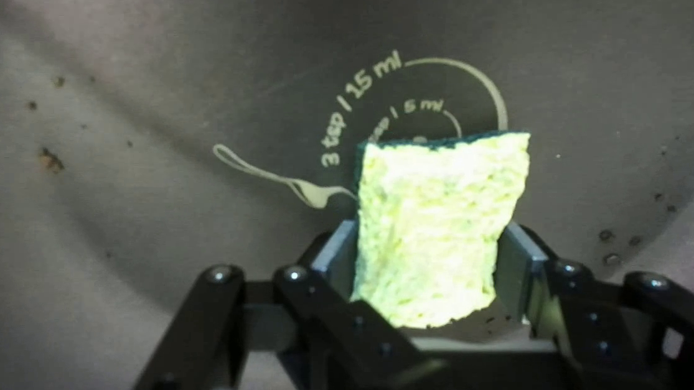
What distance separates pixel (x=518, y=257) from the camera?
14 cm

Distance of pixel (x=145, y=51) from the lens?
12 cm

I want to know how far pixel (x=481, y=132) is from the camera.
15 cm

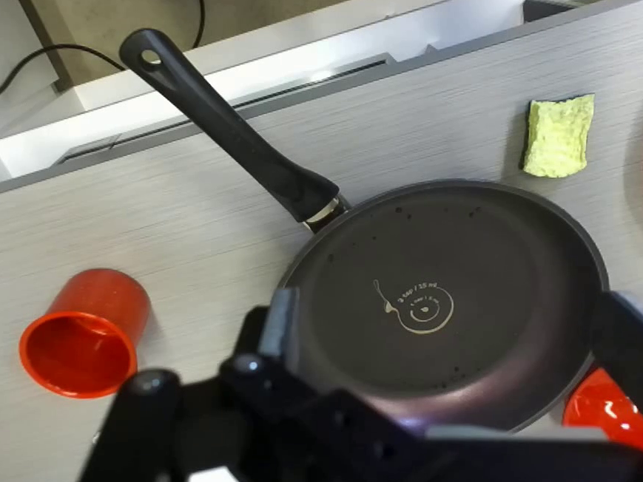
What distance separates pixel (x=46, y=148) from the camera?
94 cm

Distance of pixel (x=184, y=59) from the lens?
35 cm

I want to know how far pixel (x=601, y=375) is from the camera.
57 cm

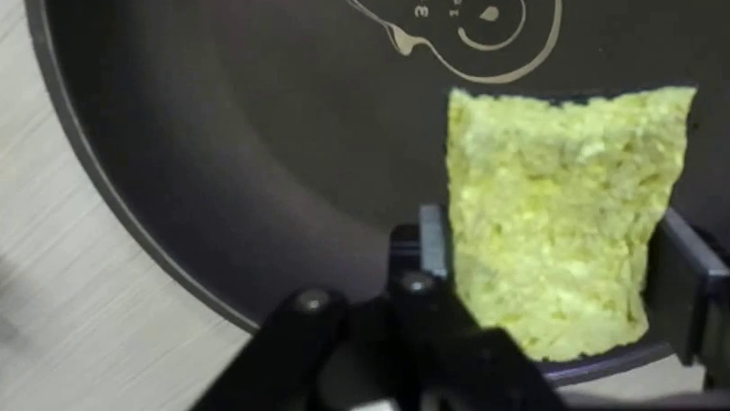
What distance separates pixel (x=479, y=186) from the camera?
14 cm

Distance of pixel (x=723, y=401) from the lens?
10 cm

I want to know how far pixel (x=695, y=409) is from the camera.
10 cm

